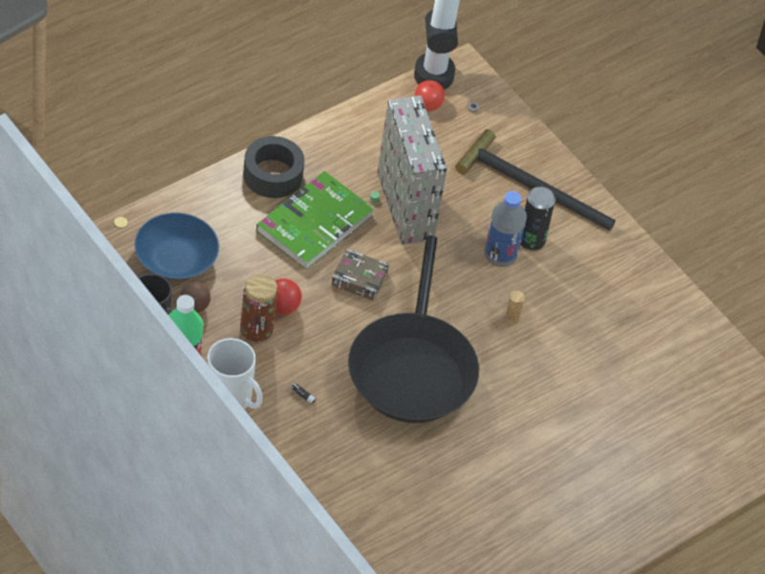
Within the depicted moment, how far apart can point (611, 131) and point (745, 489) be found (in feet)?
5.883

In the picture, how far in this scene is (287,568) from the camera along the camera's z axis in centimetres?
464.1

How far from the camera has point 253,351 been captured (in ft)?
16.368

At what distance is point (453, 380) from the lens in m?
5.131

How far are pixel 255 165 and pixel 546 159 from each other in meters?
0.580

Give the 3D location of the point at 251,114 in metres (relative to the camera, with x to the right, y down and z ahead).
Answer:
(-0.309, -0.406, 6.605)

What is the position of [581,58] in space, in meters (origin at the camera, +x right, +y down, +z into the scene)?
(0.484, -0.554, 6.820)

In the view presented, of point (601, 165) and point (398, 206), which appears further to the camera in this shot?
point (601, 165)

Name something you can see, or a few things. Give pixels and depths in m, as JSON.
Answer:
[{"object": "box", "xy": [411, 169], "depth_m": 5.161}, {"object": "can", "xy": [537, 217], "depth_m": 5.258}]

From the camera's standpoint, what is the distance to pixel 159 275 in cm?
509.7

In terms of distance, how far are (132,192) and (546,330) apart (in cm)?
151.3

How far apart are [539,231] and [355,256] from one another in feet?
1.157

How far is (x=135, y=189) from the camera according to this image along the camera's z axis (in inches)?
253.16

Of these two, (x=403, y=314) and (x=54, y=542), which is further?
(x=54, y=542)

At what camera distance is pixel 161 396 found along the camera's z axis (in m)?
4.788

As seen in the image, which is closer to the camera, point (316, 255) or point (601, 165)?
point (316, 255)

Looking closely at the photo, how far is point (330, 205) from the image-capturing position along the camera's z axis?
17.494 ft

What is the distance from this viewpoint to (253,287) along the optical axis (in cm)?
505.2
